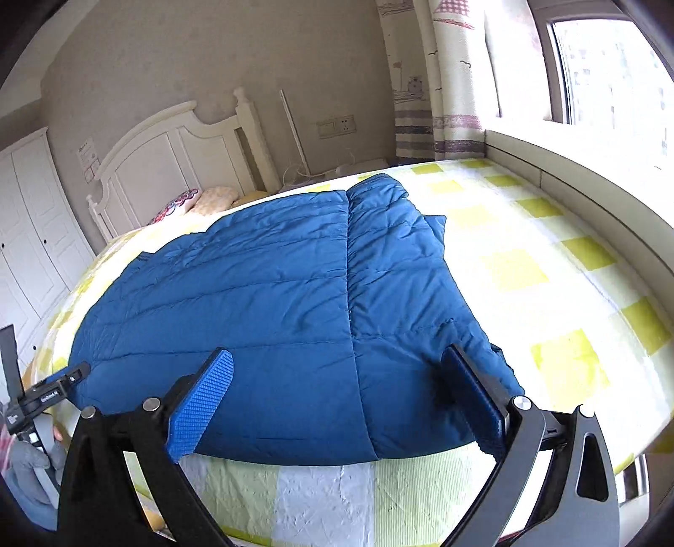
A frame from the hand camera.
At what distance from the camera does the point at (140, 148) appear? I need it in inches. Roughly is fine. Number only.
42

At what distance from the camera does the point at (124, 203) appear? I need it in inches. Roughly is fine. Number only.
51

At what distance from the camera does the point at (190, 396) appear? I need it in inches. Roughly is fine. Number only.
3

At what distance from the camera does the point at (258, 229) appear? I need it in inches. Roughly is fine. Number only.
10

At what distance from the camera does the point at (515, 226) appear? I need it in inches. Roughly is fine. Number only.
10

